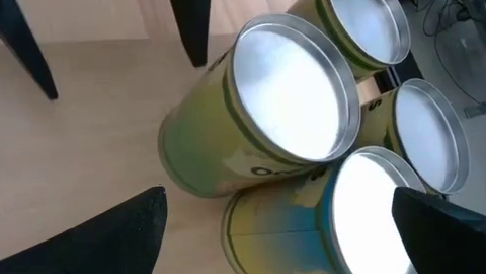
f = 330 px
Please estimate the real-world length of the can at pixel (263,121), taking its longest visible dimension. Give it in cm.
11.4 cm.
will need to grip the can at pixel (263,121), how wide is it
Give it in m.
0.065 m.
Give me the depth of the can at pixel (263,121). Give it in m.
0.128 m.
